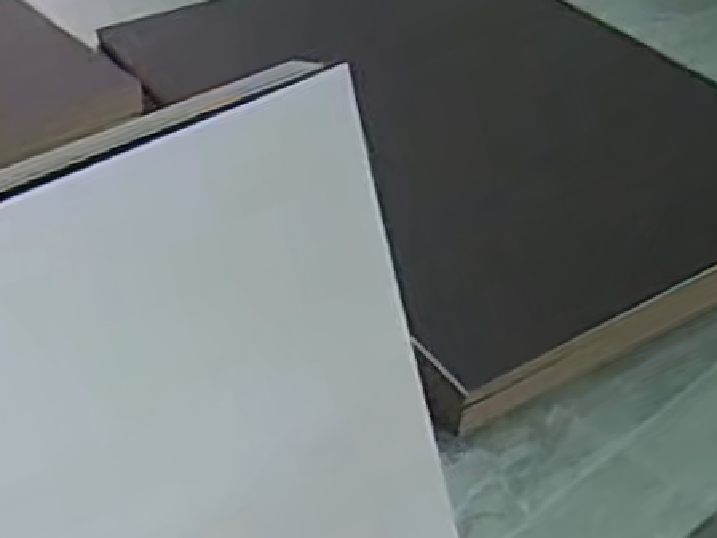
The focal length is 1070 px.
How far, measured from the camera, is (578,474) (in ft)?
1.99

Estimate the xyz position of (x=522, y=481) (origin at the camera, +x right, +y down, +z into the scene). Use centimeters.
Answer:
(9.3, 12.1, 60.7)

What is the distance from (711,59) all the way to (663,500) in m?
0.62

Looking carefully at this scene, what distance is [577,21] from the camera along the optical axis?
3.354ft

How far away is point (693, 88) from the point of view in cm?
93.1

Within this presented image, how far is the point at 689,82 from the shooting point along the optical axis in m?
0.94

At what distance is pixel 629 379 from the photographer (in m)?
0.66

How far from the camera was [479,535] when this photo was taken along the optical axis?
57.9 cm

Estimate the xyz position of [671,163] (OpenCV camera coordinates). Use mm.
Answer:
(291, -98, 1000)

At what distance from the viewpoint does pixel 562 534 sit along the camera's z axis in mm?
580

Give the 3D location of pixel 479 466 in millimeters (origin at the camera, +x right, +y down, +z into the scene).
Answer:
(70, 114, 615)

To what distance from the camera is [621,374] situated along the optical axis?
665 mm

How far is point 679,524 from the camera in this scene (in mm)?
575
